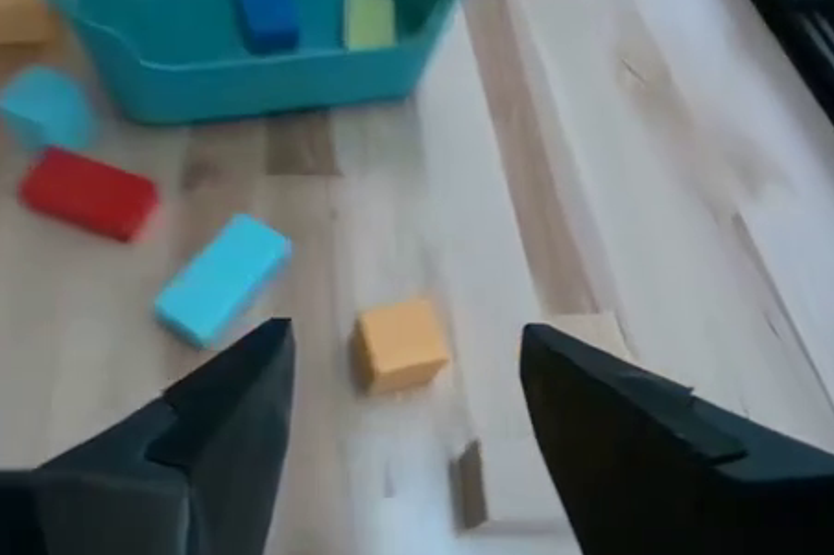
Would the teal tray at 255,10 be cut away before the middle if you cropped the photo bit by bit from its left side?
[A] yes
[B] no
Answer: A
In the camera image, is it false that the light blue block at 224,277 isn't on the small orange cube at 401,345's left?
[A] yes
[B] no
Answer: A
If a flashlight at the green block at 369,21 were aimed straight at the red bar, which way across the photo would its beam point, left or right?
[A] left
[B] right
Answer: A
